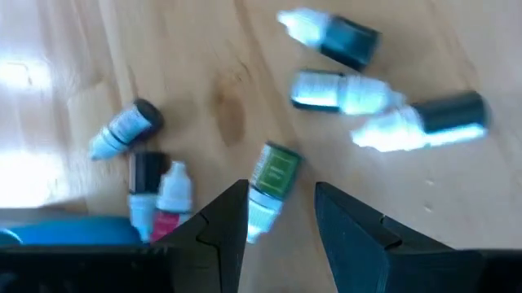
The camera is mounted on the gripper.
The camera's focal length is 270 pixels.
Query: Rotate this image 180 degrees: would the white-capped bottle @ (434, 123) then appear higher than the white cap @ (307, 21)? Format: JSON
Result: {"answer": "yes"}
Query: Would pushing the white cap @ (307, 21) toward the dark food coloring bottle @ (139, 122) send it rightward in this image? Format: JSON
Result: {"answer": "no"}
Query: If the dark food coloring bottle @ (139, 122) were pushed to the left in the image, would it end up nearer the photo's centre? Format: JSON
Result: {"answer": "no"}
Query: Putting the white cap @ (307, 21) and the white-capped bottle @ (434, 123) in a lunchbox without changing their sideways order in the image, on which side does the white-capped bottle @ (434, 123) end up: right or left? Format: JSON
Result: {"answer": "right"}
